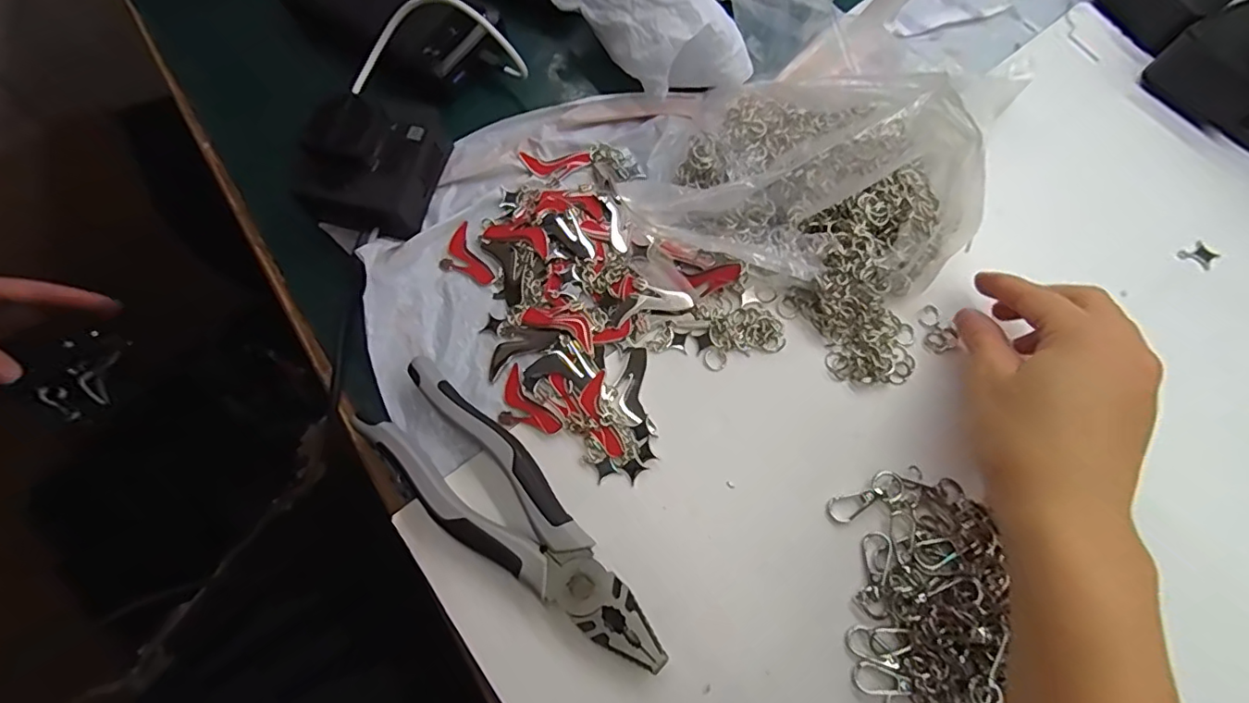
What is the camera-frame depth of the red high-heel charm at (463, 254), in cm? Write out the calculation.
Edge pixels: (459, 225), (491, 284)
Real size parallel to the image plane ≈ 4.2 cm
Apparent size = √((491 - 459)² + (284 - 225)²) = 67 px
Focal length ≈ 560 px
Distance = focal length · real size / apparent size = 560 · 4.2 / 67 = 35.1 cm
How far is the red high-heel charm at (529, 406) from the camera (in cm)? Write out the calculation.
Edge pixels: (510, 368), (559, 431)
Real size parallel to the image plane ≈ 4.4 cm
Apparent size = √((559 - 510)² + (431 - 368)²) = 80 px
Distance = focal length · real size / apparent size = 560 · 4.4 / 80 = 30.8 cm
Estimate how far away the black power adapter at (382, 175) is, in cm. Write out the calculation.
Edge pixels: (299, 144), (438, 182)
Real size parallel to the image plane ≈ 8.8 cm
Apparent size = √((438 - 299)² + (182 - 144)²) = 144 px
Distance = focal length · real size / apparent size = 560 · 8.8 / 144 = 34.2 cm
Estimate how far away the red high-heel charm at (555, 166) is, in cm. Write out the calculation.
Edge pixels: (521, 161), (591, 161)
Real size parallel to the image plane ≈ 4.5 cm
Apparent size = 591 - 521 = 70 px
Distance = focal length · real size / apparent size = 560 · 4.5 / 70 = 36.0 cm
